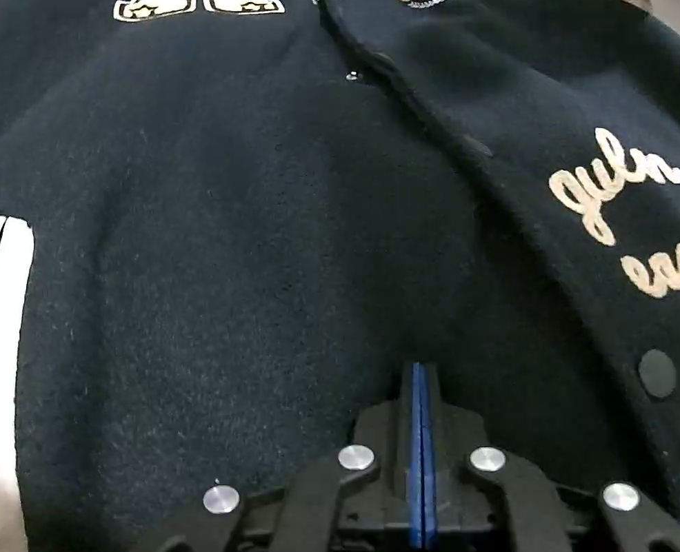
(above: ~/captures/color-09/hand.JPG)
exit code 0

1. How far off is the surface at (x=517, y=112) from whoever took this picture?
The camera is 0.165 m from the surface at (x=517, y=112).
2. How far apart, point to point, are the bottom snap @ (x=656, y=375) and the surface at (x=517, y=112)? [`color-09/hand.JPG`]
About 0.128 m, straight-line.
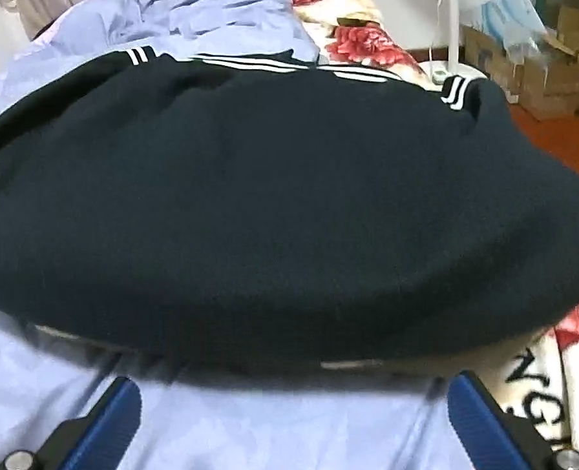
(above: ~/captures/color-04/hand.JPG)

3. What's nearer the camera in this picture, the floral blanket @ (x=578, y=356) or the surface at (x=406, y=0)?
Pretty sure it's the floral blanket @ (x=578, y=356).
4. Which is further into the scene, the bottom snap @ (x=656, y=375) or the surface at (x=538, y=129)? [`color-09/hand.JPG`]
Looks like the surface at (x=538, y=129).
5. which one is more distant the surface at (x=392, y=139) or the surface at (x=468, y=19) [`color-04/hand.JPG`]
The surface at (x=468, y=19), by depth.
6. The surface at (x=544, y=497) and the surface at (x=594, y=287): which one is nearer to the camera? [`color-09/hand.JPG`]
Pretty sure it's the surface at (x=544, y=497).
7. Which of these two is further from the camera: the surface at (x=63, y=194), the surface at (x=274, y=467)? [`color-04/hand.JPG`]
The surface at (x=63, y=194) is farther.
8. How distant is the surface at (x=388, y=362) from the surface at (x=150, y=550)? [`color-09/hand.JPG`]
I'd say 0.081 m.
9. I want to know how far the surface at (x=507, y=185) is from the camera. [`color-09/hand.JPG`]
I'd say 0.129 m.
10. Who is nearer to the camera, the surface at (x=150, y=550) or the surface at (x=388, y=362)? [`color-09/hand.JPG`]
Closer: the surface at (x=150, y=550)
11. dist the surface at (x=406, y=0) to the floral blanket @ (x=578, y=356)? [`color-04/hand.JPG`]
About 1.394 m apart.
